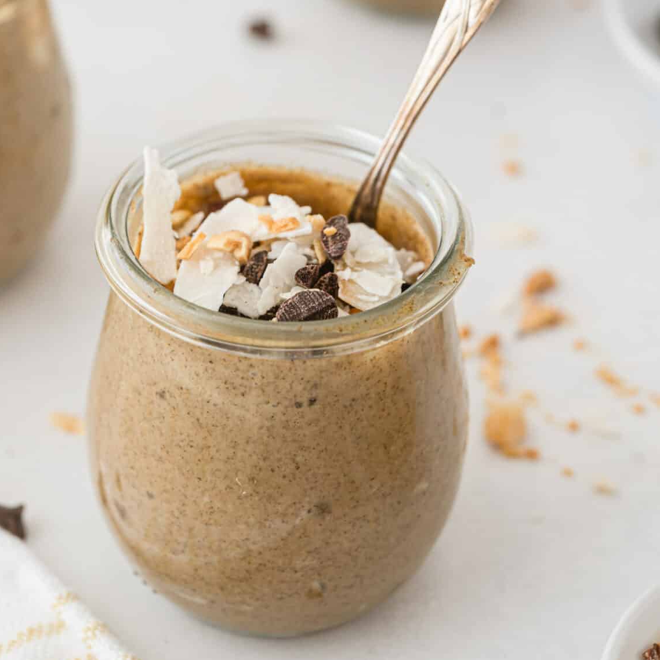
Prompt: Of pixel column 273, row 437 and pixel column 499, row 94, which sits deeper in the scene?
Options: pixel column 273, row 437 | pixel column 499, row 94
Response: pixel column 499, row 94

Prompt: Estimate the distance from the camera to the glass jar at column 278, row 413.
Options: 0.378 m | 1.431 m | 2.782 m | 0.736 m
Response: 0.378 m

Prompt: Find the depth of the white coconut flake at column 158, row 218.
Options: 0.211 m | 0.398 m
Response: 0.398 m

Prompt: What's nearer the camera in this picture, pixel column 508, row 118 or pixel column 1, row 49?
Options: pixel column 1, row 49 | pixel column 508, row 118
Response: pixel column 1, row 49

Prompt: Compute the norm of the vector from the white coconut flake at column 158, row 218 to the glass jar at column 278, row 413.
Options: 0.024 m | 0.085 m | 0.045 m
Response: 0.045 m

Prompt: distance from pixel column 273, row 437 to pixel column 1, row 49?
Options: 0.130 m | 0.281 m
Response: 0.130 m

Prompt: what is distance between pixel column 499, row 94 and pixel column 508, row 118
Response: 0.012 m

